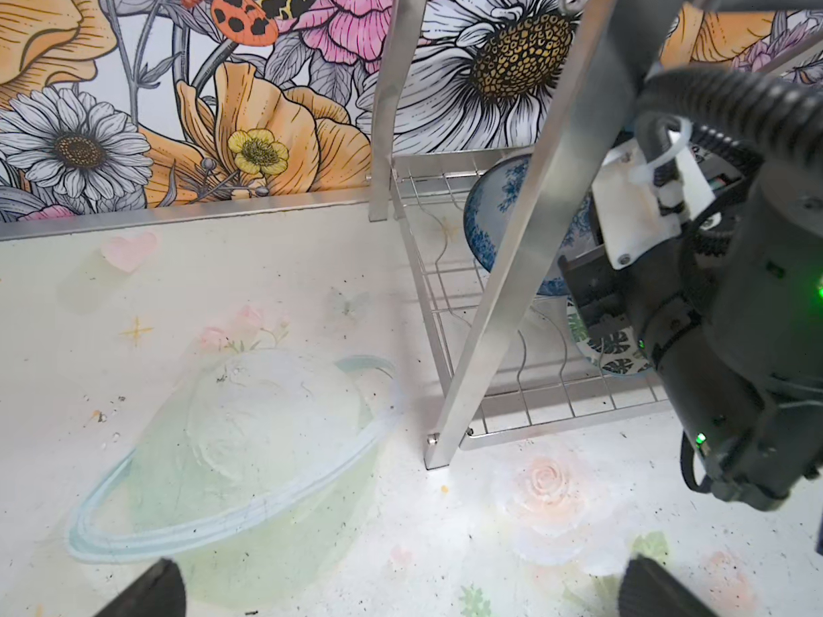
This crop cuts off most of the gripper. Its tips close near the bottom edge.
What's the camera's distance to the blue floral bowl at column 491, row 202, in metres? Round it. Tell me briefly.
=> I'd estimate 0.35 m.
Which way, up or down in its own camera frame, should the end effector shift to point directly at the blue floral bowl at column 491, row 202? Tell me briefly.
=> Move the hand up.
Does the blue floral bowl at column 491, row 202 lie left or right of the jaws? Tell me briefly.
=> Right, that's it.
